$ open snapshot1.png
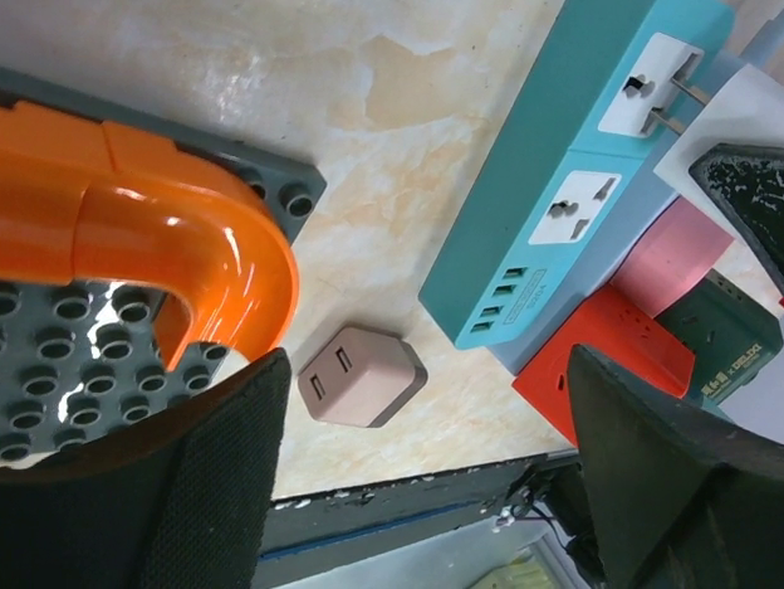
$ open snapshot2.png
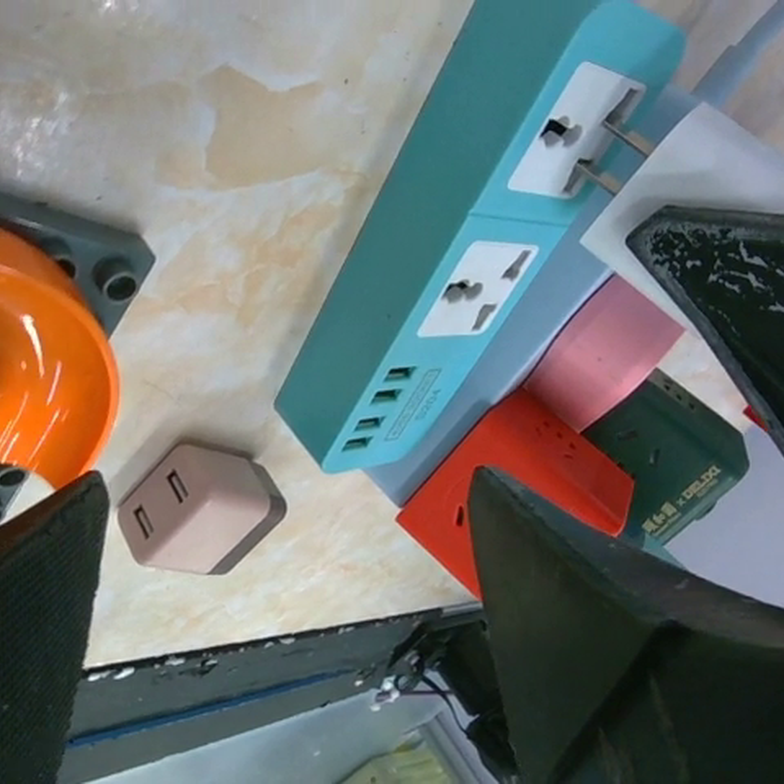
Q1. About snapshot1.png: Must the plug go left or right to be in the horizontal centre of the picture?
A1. left

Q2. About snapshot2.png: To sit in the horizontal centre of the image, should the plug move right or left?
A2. left

